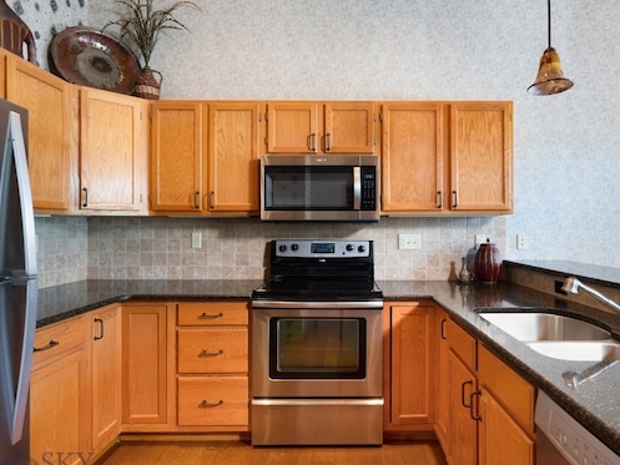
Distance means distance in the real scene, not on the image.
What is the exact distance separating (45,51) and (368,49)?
2.10 metres

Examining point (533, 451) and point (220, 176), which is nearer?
point (533, 451)

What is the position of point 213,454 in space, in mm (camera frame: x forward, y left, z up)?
(2226, 533, -1254)

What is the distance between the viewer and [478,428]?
146cm

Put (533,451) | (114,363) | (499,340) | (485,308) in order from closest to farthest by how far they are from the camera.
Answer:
(533,451)
(499,340)
(485,308)
(114,363)

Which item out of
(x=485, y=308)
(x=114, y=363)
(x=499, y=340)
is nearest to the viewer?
(x=499, y=340)

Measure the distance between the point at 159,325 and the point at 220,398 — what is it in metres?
0.55

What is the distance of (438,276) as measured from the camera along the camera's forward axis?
8.89ft

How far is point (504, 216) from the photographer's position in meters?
2.69

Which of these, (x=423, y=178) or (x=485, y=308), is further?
(x=423, y=178)

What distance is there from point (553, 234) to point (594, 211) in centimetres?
36

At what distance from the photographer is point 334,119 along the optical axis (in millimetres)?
2460

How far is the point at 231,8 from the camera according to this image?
2.85m

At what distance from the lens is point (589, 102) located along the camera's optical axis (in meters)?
2.69

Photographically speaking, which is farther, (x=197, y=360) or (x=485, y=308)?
(x=197, y=360)

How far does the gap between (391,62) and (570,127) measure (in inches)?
55.9

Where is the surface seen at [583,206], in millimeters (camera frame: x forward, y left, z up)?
(2691, -2038, 195)

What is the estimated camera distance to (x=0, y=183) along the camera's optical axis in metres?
1.33

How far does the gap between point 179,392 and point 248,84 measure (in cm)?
211

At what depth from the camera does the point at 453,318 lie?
67.2 inches

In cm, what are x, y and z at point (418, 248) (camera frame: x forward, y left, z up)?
(272, -79, -12)

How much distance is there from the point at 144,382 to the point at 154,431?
0.30 m

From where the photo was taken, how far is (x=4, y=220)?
4.39ft
